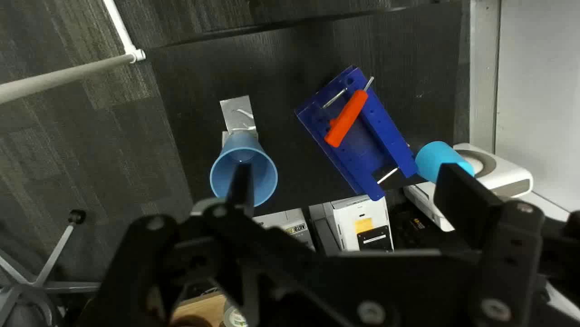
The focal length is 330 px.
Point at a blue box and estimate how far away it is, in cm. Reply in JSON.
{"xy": [392, 132], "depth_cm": 55.5}
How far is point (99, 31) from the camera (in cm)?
132.9
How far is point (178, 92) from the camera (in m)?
0.540
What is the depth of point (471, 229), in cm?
12.9
